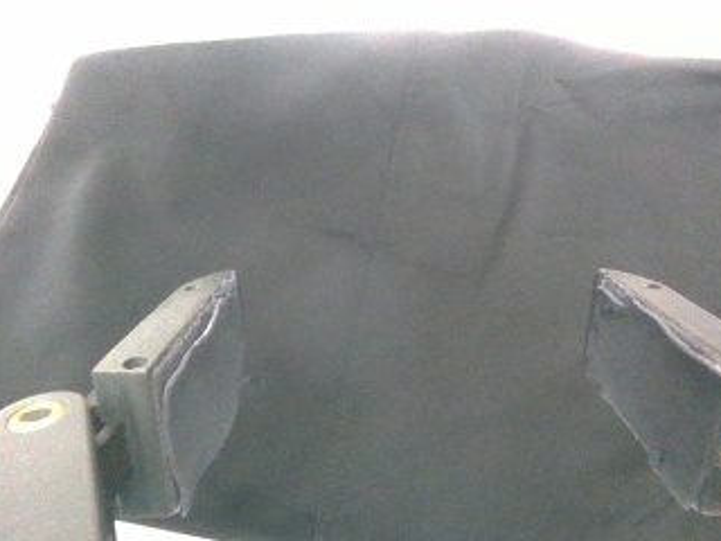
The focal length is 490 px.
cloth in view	Yes.
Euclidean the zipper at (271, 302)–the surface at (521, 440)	Not in the image.
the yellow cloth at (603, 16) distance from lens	Can't see any yellow cloth.
